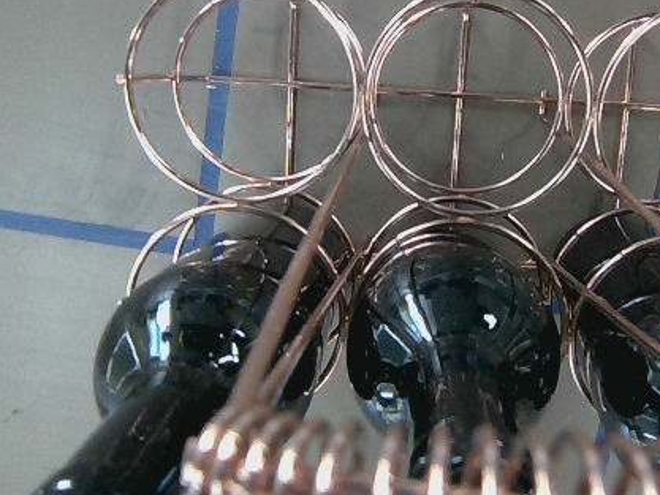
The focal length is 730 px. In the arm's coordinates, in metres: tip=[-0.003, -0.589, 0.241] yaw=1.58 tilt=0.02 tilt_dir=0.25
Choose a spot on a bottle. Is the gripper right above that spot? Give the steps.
Bottle: pixel (641, 400)
Spot straight below the gripper: (487, 462)
Gap right in the image ≈ 0.058 m
Gap up in the image ≈ -0.021 m, ignoring height (the point only appears above the landing spot because of the viewpoint)
Image right, in the arm's axes = (cos(yaw), sin(yaw)) = (cos(1.58), sin(1.58)) = (-0.009, 1.000)
Image up, in the arm's axes = (-sin(yaw), cos(yaw)) = (-1.000, -0.009)
Move = gap right × image right + gap up × image up = 0.058 × (-0.009, 1.000) + (-0.021) × (-1.000, -0.009) = (0.020, 0.058) m
Target = tip + move = (-0.003, -0.589) + (0.020, 0.058) = (0.017, -0.531) m
Length of the move = √(0.020² + 0.058²) = 0.061 m
Lined up (within 0.02 m)? 0.061 ≥ 0.02, so no
